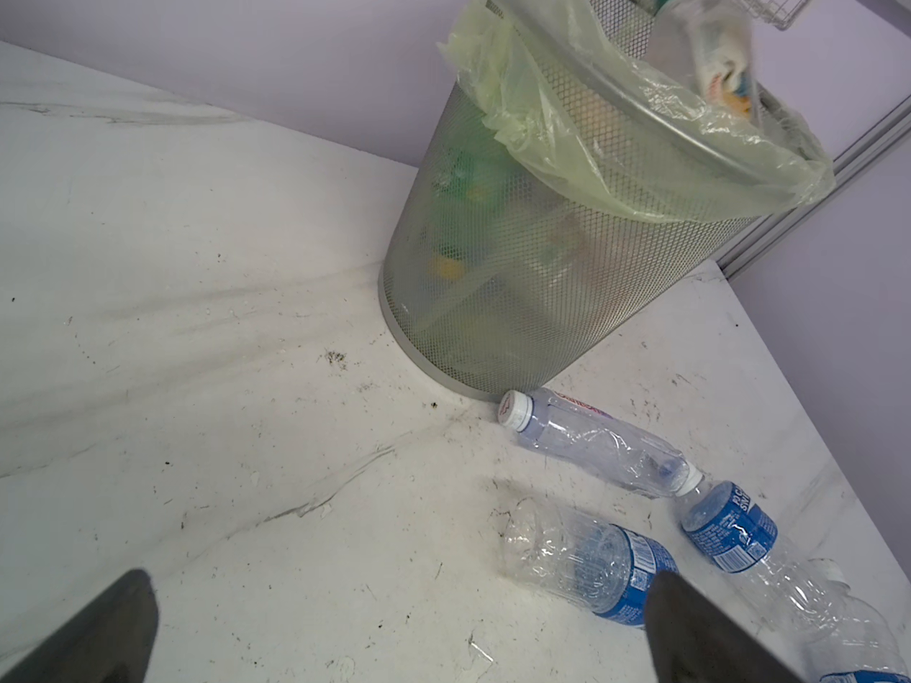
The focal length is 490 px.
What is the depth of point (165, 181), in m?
0.477
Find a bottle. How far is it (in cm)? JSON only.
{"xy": [569, 553], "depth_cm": 38.1}
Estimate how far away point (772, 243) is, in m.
0.845
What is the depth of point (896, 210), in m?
0.694
